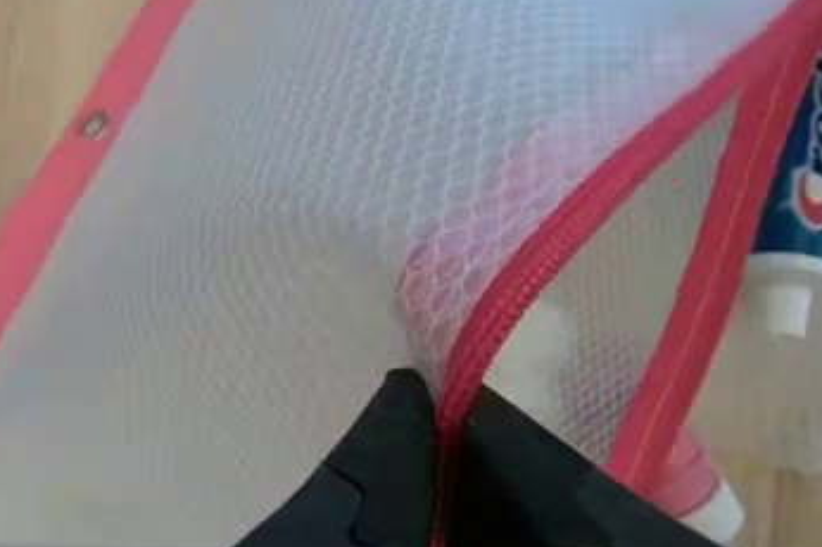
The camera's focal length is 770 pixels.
Operator: Left or right: which way must the jaws travel to line up with the white cap at (x=782, y=298)? Reply in plain English.
Robot: The side of the gripper that the white cap at (x=782, y=298) is on is the right.
Operator: Still short of the white cap at (x=782, y=298) after the jaws advance 8 cm straight ahead? Return a boolean.
Robot: True
